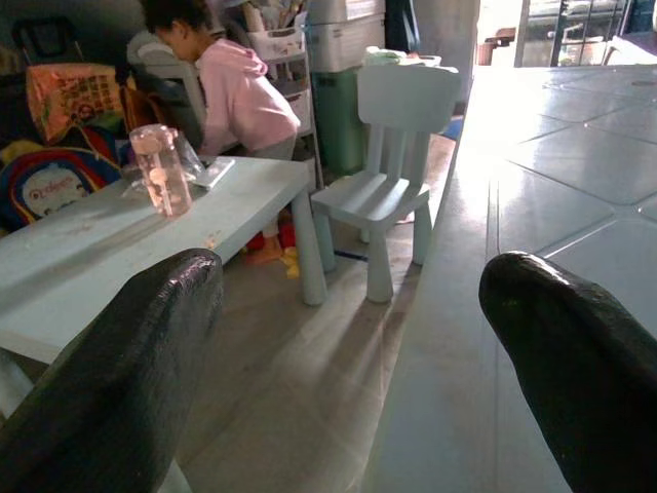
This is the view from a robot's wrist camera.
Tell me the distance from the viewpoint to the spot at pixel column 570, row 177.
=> Measured from the camera, the spot at pixel column 570, row 177 is 29.9 centimetres away.
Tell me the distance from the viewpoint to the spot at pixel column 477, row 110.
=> Measured from the camera, the spot at pixel column 477, row 110 is 47.8 centimetres away.
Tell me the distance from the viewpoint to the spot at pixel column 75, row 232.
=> Measured from the camera, the spot at pixel column 75, row 232 is 85.2 centimetres away.
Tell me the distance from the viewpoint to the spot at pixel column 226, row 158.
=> Measured from the camera, the spot at pixel column 226, row 158 is 108.3 centimetres away.
